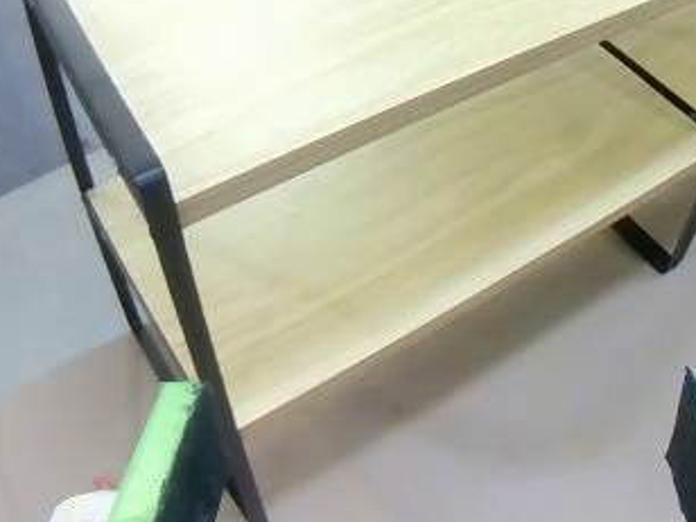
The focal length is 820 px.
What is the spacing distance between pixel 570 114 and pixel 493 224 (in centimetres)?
12.3

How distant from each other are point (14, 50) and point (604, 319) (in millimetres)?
1905

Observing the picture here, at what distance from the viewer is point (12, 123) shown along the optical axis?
1900 mm

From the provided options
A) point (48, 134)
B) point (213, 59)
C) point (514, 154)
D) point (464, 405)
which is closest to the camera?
point (213, 59)

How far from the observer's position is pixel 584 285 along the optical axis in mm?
675

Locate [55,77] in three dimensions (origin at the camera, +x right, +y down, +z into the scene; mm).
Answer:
(-165, -98, 430)

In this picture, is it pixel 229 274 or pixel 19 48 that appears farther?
pixel 19 48

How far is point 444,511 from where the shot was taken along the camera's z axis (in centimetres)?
56.4

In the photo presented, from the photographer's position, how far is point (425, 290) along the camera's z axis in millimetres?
487

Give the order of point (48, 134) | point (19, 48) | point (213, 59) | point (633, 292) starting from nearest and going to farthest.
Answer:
point (213, 59) < point (633, 292) < point (48, 134) < point (19, 48)

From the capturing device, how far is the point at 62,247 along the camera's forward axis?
1.659 m

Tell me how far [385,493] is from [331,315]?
0.169 metres

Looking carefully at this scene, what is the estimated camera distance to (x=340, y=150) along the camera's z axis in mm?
315

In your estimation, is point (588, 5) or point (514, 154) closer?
point (588, 5)

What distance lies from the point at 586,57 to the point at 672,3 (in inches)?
9.51

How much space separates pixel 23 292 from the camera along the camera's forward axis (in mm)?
1596

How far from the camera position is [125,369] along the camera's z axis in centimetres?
62.1

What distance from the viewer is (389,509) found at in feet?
1.854

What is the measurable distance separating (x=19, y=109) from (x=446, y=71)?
6.075 feet

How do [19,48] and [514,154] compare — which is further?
[19,48]

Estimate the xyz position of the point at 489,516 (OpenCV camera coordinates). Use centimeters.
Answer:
(9.6, 18.3, 55.9)

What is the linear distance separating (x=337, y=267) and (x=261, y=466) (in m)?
0.181

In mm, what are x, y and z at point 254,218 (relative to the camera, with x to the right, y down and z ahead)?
(-60, -27, 520)
